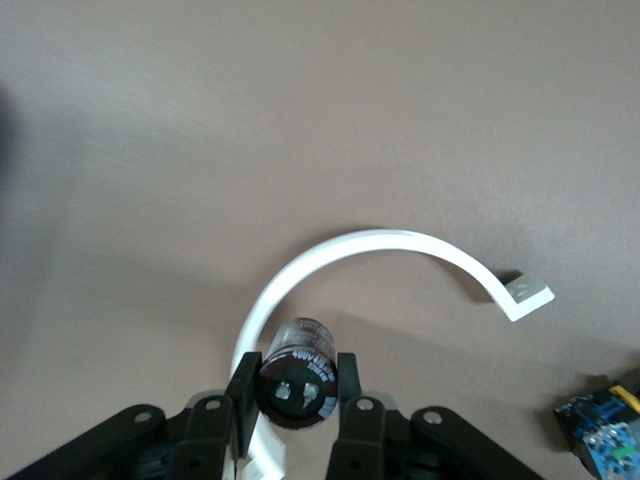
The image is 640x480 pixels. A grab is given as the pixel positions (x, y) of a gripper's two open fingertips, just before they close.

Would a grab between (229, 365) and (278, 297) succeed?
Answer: No

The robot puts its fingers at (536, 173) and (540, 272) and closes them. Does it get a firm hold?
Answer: No

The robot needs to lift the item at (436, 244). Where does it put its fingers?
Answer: [[369, 209], [378, 268]]

